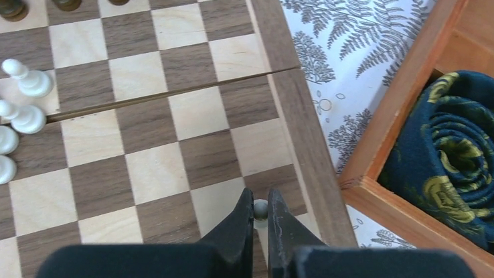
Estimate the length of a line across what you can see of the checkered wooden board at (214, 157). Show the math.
Real size ≈ 17.9 cm
Edges: (11, 157), (328, 157)
Apparent size = 328 − 11 = 317 px
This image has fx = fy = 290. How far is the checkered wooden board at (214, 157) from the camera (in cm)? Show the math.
Distance from the camera = focal length × real size / apparent size = 290 × 17.9 / 317 = 16.4 cm
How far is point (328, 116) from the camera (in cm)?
20.8
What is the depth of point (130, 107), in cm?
16.9
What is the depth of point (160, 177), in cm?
16.3
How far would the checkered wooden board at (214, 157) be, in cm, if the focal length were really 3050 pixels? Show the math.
Distance from the camera = focal length × real size / apparent size = 3050 × 17.9 / 317 = 172.2 cm
